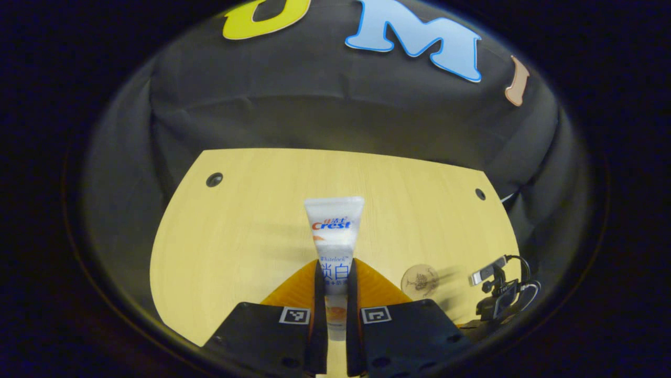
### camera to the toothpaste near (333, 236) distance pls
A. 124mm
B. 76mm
A. 124mm

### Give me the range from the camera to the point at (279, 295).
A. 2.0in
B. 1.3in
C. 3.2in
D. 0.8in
C. 3.2in

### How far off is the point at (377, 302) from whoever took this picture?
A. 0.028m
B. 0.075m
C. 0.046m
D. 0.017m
B. 0.075m

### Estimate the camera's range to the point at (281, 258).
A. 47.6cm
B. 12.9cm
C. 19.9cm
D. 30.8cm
D. 30.8cm

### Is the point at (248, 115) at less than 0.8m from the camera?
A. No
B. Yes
B. Yes

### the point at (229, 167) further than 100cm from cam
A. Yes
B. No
B. No

